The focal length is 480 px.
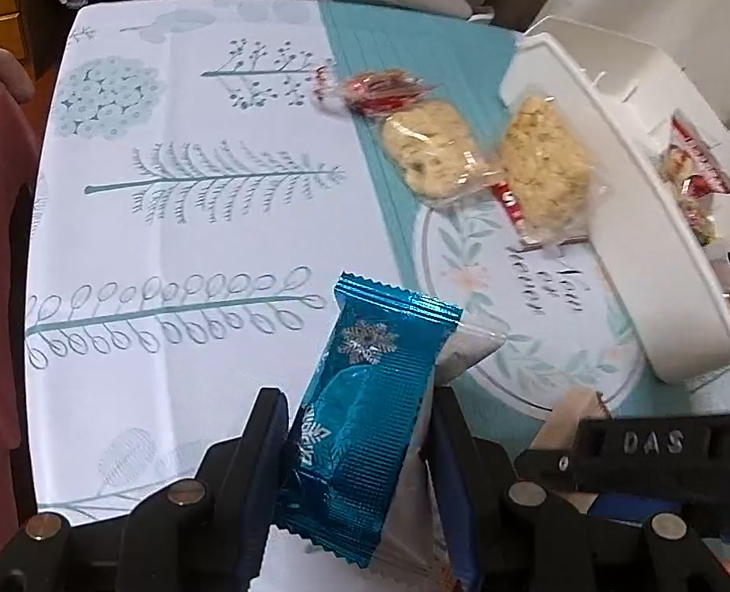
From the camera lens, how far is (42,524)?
6.4 cm

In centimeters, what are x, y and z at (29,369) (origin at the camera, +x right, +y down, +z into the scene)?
(-16.9, 3.9, 20.0)

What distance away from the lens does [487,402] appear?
0.889 ft

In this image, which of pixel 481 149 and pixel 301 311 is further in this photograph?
pixel 481 149

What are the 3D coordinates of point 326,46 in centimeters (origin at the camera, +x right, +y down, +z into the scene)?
(-3.1, -20.9, 36.7)

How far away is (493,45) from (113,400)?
18.75 inches

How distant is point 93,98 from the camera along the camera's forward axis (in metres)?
0.278

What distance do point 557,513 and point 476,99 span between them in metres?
0.390

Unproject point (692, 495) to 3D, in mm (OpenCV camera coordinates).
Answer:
(87, 53, 98)

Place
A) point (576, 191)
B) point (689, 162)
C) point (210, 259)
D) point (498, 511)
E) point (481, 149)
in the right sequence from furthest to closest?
1. point (689, 162)
2. point (481, 149)
3. point (576, 191)
4. point (210, 259)
5. point (498, 511)

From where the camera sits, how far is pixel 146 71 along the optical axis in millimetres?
301

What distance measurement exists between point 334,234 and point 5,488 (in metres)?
0.444

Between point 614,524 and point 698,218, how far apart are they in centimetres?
38.1

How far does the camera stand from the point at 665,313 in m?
0.300

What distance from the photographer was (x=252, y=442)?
94 mm

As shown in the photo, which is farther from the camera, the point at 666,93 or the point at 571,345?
the point at 666,93

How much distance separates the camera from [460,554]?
7.6 cm

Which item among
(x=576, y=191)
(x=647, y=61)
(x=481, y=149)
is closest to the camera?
(x=576, y=191)

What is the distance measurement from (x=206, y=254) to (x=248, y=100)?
0.129 meters

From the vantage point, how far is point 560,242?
1.102ft

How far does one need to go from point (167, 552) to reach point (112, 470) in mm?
165

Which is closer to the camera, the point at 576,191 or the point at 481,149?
the point at 576,191

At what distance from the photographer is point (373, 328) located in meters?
0.124
